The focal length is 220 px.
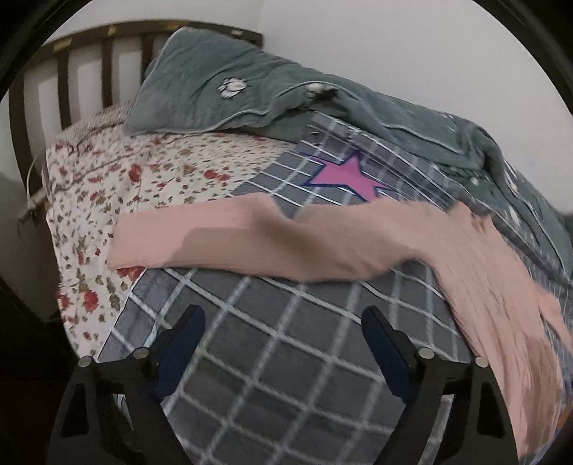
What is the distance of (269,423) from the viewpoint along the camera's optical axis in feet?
0.372

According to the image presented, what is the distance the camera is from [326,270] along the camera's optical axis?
18.1cm

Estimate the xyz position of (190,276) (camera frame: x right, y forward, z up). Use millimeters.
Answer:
(-76, 170, -23)

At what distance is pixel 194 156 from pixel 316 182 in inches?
8.10

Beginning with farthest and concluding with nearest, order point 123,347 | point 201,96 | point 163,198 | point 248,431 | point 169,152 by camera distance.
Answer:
point 201,96, point 169,152, point 163,198, point 123,347, point 248,431

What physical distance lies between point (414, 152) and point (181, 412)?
1.716 feet

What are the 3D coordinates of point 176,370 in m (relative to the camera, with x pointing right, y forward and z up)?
(-0.043, 0.072, -0.050)

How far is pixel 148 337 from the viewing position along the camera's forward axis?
0.139 m

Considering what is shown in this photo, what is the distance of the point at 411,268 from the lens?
0.710 feet

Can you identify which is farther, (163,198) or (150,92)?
(150,92)

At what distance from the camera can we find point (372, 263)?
0.189 metres

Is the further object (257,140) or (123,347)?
(257,140)

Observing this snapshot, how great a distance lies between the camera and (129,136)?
34.9 cm

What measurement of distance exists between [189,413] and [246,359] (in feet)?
0.196

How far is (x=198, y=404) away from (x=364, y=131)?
451mm

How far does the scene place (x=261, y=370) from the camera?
13.4cm

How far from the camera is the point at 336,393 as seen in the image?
4.94 inches

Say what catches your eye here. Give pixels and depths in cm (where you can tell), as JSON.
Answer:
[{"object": "dark wooden headboard", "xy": [65, 71]}, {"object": "floral sheet", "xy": [107, 179], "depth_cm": 24.2}]
